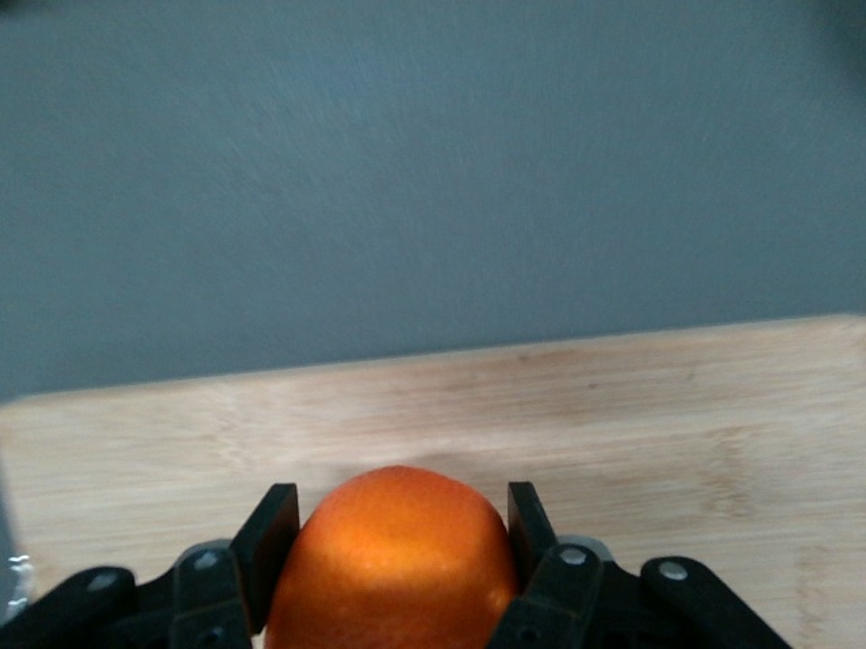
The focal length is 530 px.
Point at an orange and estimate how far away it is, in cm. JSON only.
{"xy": [401, 561], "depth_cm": 12.2}
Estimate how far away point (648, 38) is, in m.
0.185
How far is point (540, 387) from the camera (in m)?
0.189
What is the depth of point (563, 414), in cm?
19.1
